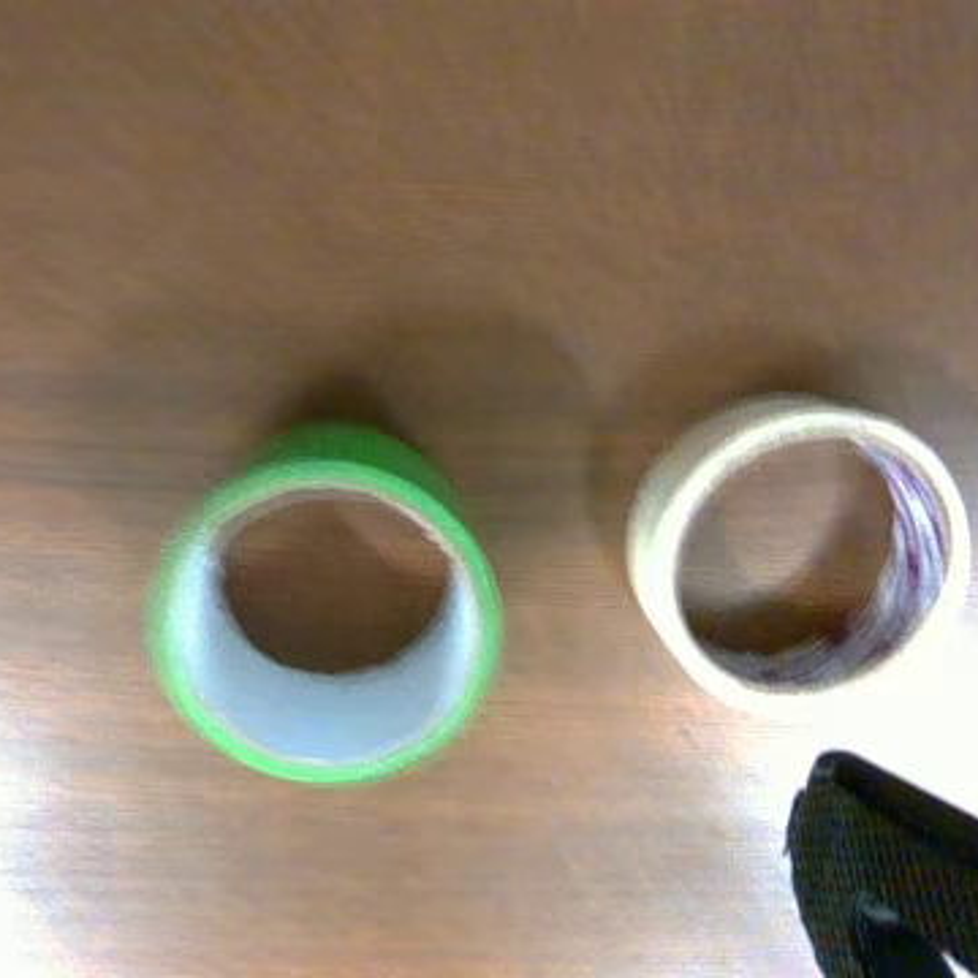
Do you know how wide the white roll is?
0.089 m

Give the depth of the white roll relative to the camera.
0.266 m

